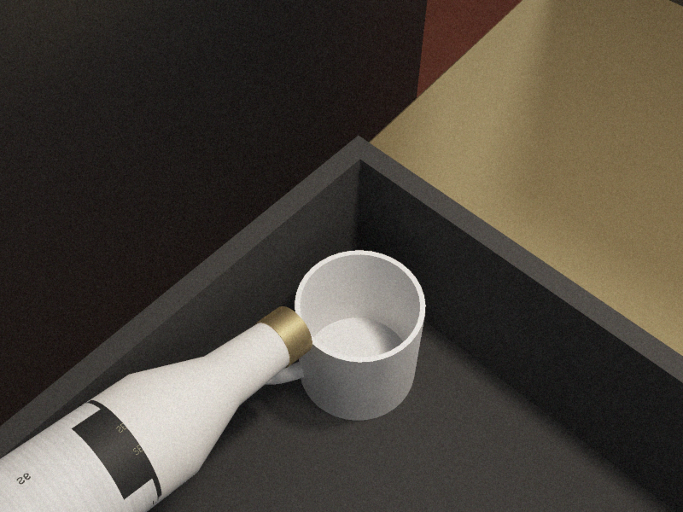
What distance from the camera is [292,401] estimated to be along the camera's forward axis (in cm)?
54.5

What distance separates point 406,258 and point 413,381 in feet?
0.265

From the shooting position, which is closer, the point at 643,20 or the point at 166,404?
the point at 166,404

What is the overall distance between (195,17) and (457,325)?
0.335m

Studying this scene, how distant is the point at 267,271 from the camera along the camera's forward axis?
0.500 meters

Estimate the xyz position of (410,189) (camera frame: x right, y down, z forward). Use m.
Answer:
(0.040, -0.039, 0.494)

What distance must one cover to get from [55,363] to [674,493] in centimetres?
55.1

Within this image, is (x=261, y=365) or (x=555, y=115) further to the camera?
(x=555, y=115)

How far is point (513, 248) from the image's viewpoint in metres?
0.471

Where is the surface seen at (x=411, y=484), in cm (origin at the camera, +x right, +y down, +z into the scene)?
(4.2, 13.8, 51.5)

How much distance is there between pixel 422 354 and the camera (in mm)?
565

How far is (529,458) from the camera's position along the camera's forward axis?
52.4cm

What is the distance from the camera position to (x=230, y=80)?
0.774m

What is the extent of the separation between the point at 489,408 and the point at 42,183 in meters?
0.372

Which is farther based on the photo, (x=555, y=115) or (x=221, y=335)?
(x=555, y=115)

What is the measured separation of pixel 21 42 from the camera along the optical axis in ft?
1.843

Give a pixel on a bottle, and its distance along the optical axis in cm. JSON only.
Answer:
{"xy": [148, 427], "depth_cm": 39.4}

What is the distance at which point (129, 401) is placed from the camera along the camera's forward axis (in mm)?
400
